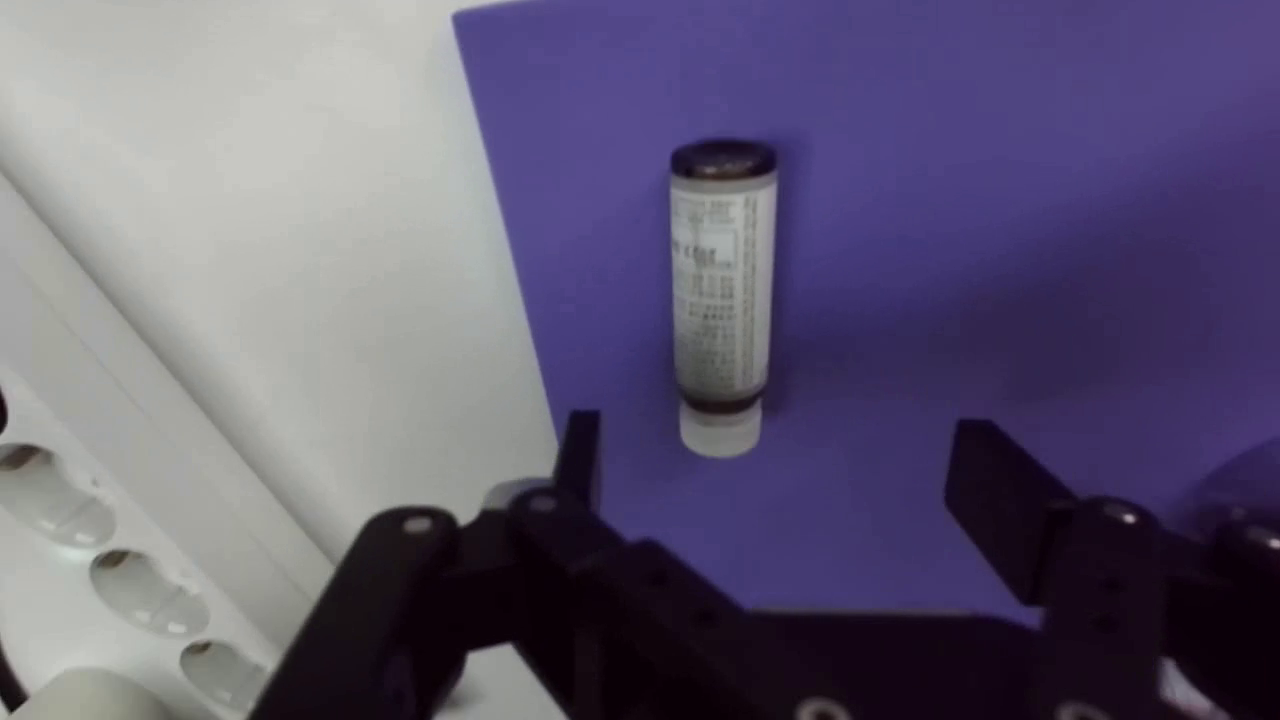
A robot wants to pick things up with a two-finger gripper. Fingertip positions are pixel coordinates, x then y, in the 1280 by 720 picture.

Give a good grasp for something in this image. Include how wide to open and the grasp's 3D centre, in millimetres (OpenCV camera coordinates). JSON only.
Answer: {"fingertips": [[636, 297], [815, 301]], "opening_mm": 46, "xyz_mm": [21, -16, 190]}

